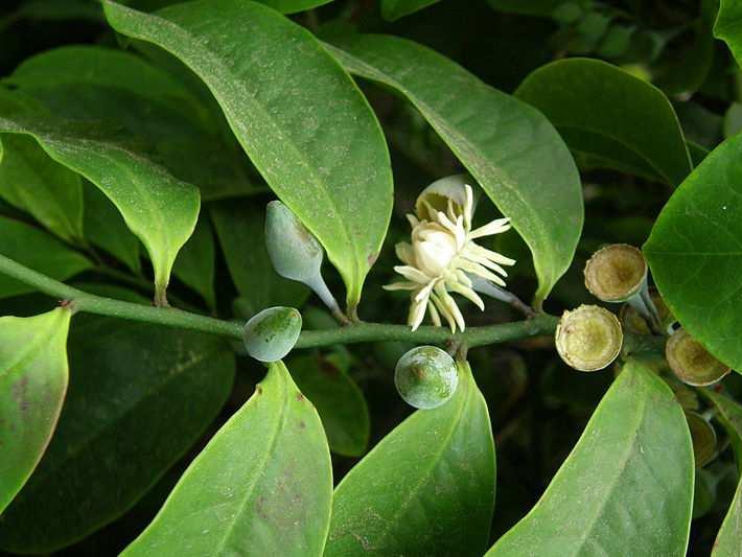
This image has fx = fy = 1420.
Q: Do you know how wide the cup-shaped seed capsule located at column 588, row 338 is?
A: 1.1 cm
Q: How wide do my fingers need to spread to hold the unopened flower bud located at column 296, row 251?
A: 0.8 cm
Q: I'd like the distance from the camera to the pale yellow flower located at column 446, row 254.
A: 23.3 cm
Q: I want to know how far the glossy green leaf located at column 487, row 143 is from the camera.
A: 25.2 cm
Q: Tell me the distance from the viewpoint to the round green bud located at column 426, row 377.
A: 22.0 cm
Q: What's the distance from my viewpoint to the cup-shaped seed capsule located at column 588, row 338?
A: 23.6 cm
